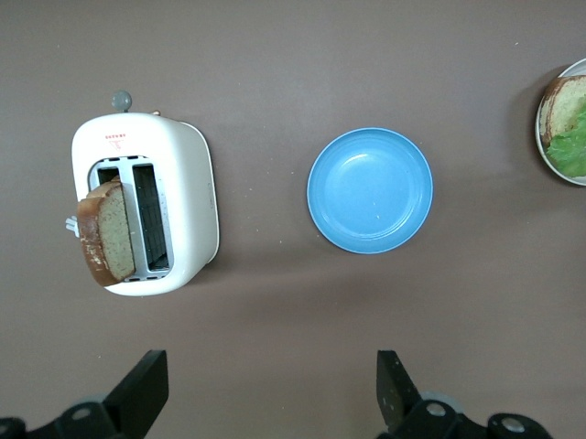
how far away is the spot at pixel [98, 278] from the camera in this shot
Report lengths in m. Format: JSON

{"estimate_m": 0.367}

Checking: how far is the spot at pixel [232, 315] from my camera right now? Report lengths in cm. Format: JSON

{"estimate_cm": 61.3}

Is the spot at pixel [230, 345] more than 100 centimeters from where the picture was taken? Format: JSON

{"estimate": false}

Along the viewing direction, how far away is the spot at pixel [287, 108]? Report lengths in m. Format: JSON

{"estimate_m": 0.559}

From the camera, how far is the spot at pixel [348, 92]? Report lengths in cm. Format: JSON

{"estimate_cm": 55.6}

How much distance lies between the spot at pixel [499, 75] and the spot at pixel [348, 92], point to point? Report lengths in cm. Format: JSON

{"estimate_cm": 24.0}

